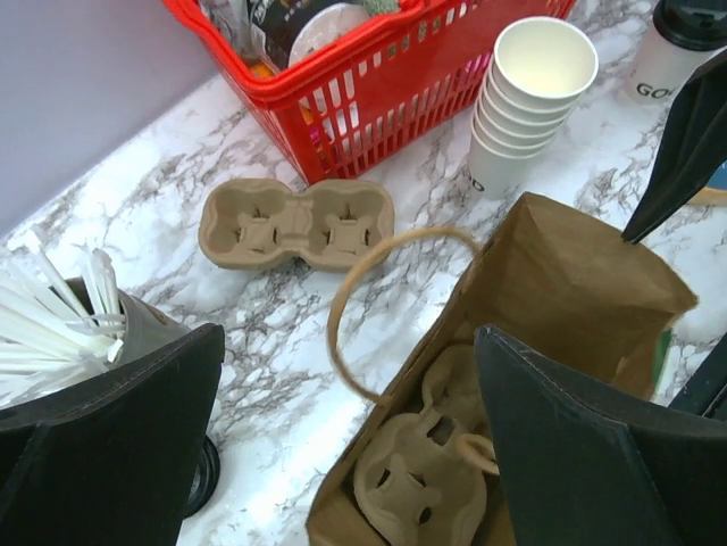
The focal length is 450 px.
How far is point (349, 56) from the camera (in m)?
0.34
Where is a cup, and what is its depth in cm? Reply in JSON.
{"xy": [495, 171], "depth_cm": 48.0}
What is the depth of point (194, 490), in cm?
43.1
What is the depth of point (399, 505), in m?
0.37
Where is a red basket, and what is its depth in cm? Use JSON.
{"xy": [410, 67], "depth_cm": 42.6}
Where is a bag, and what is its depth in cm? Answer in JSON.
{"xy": [586, 298], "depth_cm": 28.0}
